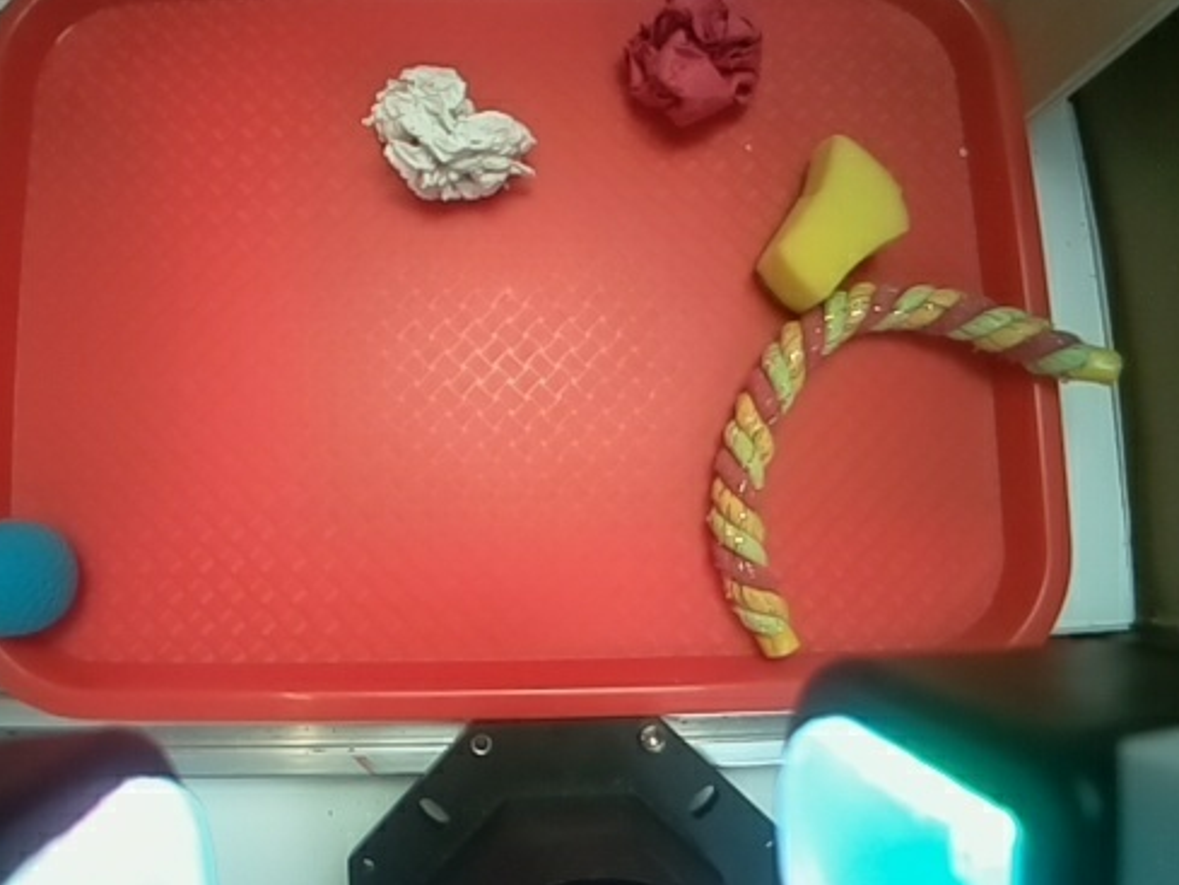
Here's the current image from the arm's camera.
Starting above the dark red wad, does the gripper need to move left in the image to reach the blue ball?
yes
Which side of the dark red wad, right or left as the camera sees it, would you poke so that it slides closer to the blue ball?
right
